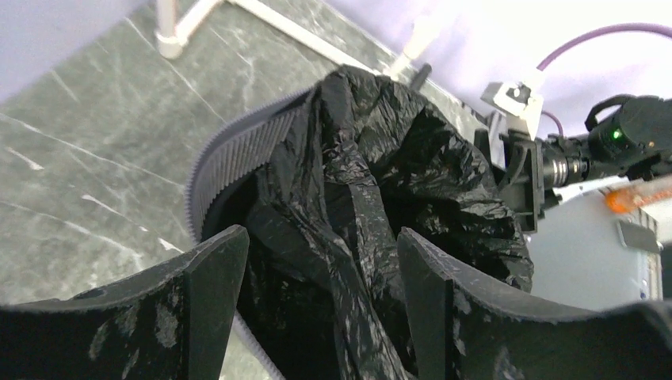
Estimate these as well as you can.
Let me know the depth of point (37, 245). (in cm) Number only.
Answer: 42
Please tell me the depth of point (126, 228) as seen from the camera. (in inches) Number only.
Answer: 18
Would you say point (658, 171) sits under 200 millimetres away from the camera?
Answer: No.
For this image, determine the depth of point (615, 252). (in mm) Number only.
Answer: 839
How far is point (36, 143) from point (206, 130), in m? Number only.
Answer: 0.22
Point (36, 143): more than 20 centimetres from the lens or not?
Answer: Yes.
